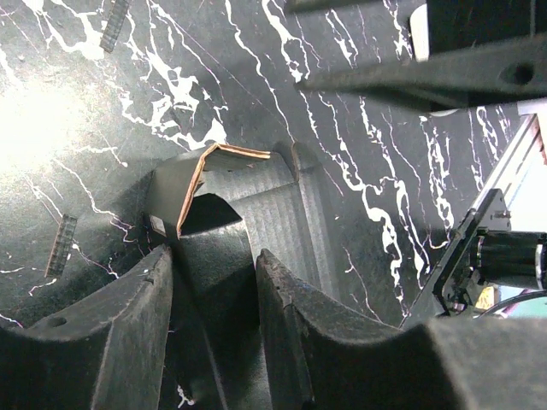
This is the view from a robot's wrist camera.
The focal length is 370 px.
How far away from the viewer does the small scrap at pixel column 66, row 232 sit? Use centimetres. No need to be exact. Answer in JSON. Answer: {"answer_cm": 17}
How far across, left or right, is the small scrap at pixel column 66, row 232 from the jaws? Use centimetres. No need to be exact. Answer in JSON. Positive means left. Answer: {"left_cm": 7}
